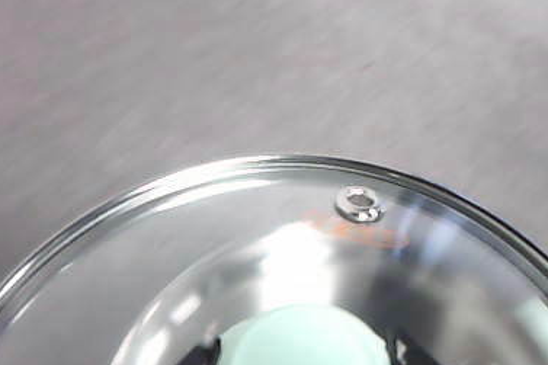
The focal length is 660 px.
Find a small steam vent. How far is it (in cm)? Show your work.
Position in the image: (359, 202)
Edge pixels: (335, 205), (380, 205)
Size in pixels = 380 - 335 = 45 px
True size ≈ 1.2 cm
Distance = focal length · true size / size in pixels = 660 · 1.2 / 45 = 17.6 cm
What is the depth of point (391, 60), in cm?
54.5
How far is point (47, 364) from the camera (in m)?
0.152
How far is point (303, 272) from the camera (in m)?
0.166
